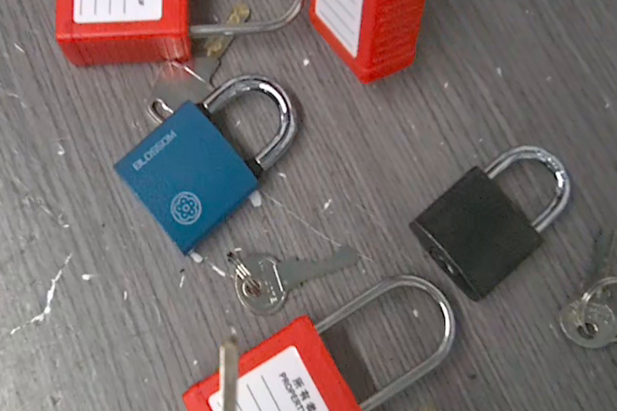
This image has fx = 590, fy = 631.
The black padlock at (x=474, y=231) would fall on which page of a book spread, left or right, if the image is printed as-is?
Right
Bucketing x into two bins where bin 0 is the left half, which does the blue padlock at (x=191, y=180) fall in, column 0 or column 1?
Column 0
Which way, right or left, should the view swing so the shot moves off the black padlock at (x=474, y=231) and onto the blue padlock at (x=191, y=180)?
Left
